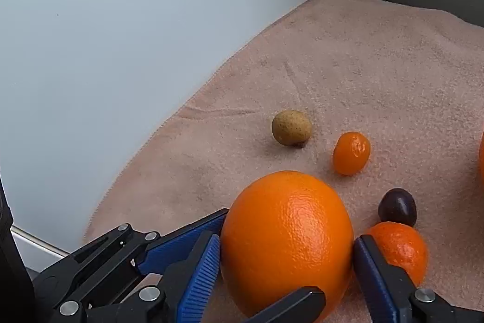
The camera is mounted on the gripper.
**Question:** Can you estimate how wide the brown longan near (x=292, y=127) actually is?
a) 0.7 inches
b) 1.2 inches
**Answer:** b

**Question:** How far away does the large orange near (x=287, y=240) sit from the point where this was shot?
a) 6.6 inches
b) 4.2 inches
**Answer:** b

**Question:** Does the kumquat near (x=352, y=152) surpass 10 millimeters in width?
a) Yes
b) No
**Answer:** a

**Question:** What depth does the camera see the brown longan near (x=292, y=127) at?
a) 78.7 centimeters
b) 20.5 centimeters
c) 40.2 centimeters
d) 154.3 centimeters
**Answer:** b

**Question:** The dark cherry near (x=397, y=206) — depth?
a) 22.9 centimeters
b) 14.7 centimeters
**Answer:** b

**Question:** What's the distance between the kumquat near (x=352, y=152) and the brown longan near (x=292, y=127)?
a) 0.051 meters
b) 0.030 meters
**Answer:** a

